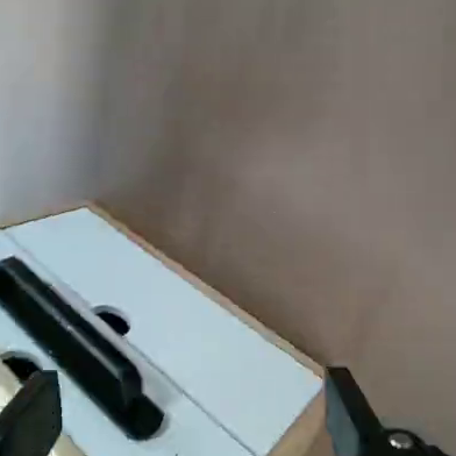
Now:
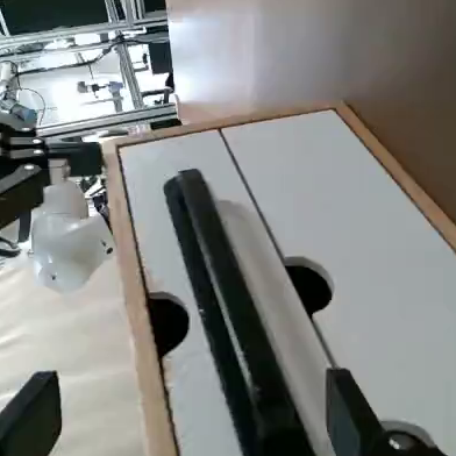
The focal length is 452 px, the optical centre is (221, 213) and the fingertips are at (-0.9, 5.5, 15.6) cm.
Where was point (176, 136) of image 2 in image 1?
out of view
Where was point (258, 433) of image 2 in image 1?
[125, 402]
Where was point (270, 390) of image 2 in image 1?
[129, 368]
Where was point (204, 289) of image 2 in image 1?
[48, 336]
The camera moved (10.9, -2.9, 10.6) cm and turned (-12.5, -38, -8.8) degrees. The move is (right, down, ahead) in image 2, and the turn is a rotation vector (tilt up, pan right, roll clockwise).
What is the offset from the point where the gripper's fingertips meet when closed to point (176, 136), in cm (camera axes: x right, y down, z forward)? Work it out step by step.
In image 1: out of view, so can't triangulate
Depth by eye ≈ 35.8 cm
Right of the camera = (x - centre x) × depth / focal length = (176 - 221) × 35.8 / 452 = -3.6 cm
Down from the camera = (y - centre y) × depth / focal length = (136 - 213) × 35.8 / 452 = -6.1 cm
From the fingertips = (right, down, depth) - fingertips = (-3.6, -6.1, 35.8) - (-0.9, 5.5, 15.6) = (-2.7, -11.6, 20.2) cm
Between the fingers? no
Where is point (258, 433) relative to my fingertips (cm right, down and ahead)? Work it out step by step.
In image 1: (125, 402)
Lens distortion: small
Corrected for the turn = (125, 402) rotated by (12.5, 38, 8.8) degrees = (416, 307)
Parallax in x = 416 - 258 = 158 px
Pixels from centre = 416 - 221 = 195 px
Depth = (focal length × move right - pixels from centre × move ahead) / parallax = (452 × 10.9 - 195 × 10.6) / 158 = (4926.8 - 2067) / 158 = 2859.8 / 158 = 18.1 cm
Right of the camera = (x - centre x) × depth / focal length = (258 - 221) × 18.1 / 452 = 1.5 cm
Down from the camera = (y - centre y) × depth / focal length = (433 - 213) × 18.1 / 452 = 8.8 cm
From the fingertips = (right, down, depth) - fingertips = (1.5, 8.8, 18.1) - (-0.9, 5.5, 15.6) = (2.4, 3.3, 2.5) cm
Between the fingers? no
